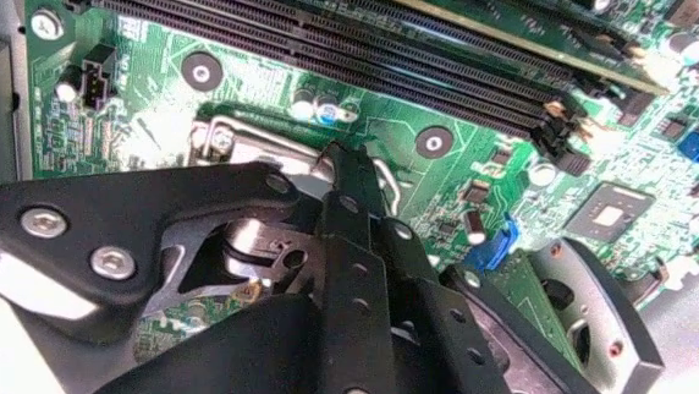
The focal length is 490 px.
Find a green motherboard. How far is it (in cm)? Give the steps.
Pixel: (376, 94)
Endpoints: (26, 38), (682, 139)
Size in pixels = sqrt((682 - 26)^2 + (139 - 38)^2) = 664 px
Real size ≈ 20.0 cm
Depth = focal length * real size / size in pixels = 490 * 20.0 / 664 = 14.8 cm
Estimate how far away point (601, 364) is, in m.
0.122
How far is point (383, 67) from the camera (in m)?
0.133
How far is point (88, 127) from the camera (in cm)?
15.5
